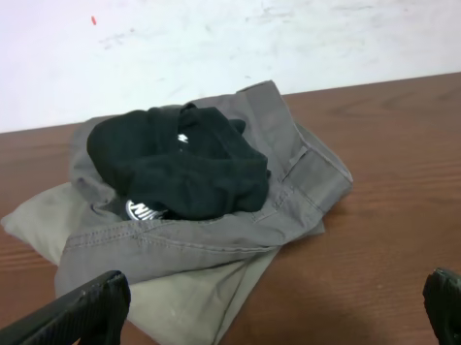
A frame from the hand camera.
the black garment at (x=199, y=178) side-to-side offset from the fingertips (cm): left: 6.4
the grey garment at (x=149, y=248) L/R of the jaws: left
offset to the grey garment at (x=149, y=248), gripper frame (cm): left: 9.8, then down: 8.5, then forward: 12.1
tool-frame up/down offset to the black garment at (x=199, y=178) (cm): down: 4.5
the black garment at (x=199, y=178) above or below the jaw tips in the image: above
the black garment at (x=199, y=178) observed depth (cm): 25.9
